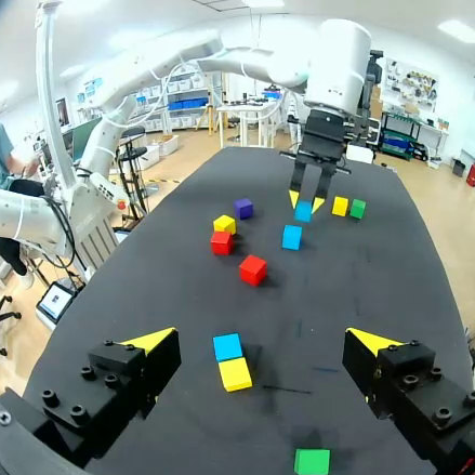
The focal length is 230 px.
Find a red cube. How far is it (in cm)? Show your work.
Position in the image: (254, 267)
Edge pixels: (246, 282), (259, 257)
Size in pixels = sqrt((259 - 246)**2 + (282 - 257)**2) = 28 px
Physical size ~ 4.3 cm
Depth = focal length * physical size / size in pixels = 230 * 4.3 / 28 = 35.3 cm
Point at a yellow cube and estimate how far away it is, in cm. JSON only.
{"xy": [235, 373], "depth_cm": 22.0}
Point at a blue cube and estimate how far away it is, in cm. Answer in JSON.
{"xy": [227, 345], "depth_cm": 24.4}
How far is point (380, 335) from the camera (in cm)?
28.3
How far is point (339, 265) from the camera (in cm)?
38.5
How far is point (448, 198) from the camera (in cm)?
232.1
